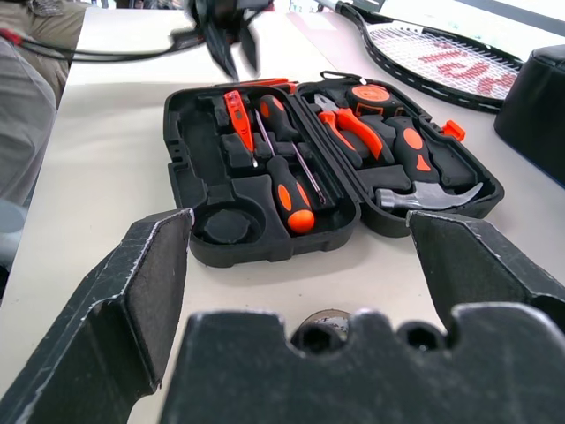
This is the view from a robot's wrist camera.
Along the viewing direction, how far away is the slim orange screwdriver at x=239, y=116 in centimetres? Answer: 36.8 cm
Check whether the distance from the camera to the point at x=480, y=44 is below 40 cm. Answer: no
I'm trying to figure out if the point at x=291, y=18 or the point at x=215, y=19 is closer to the camera. Which? Answer: the point at x=215, y=19
What's the range from the camera to the point at x=249, y=179 in centimetres? Answer: 30.0 cm
What's the camera's distance to the point at x=481, y=247 in centimetres? Answer: 6.9 cm
